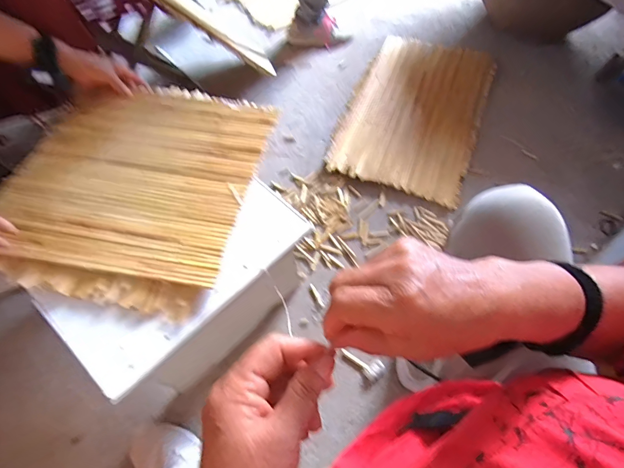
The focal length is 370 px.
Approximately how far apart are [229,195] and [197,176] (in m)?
0.081

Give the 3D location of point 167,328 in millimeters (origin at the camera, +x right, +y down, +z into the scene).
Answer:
(-224, 148, 610)

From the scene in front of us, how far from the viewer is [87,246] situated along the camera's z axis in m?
0.667

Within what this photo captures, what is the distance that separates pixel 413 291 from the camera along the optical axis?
0.650 ft

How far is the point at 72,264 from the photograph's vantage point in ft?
2.149

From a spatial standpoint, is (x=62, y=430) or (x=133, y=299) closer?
(x=133, y=299)

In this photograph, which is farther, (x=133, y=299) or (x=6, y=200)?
(x=6, y=200)

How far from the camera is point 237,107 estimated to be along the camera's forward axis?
0.826 m

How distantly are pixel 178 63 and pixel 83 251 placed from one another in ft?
3.112

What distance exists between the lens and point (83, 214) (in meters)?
0.693

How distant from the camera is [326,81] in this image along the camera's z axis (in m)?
1.263

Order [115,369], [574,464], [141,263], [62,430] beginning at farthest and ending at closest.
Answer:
[62,430]
[141,263]
[115,369]
[574,464]

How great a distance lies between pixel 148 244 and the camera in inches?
26.14

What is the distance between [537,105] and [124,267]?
134.7 centimetres

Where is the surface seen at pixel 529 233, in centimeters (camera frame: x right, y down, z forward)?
(26.6, 0.0, 42.6)

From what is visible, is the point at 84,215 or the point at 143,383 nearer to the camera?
the point at 84,215

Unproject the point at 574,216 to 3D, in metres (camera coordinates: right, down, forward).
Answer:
(0.770, -0.052, 1.010)

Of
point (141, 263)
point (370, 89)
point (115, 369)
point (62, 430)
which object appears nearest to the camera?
point (115, 369)

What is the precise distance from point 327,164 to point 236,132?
0.337m

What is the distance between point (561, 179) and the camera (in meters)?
1.027

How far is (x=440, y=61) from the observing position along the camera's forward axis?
126.4cm

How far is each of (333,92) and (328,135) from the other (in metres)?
0.191

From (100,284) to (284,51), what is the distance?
1.055 metres
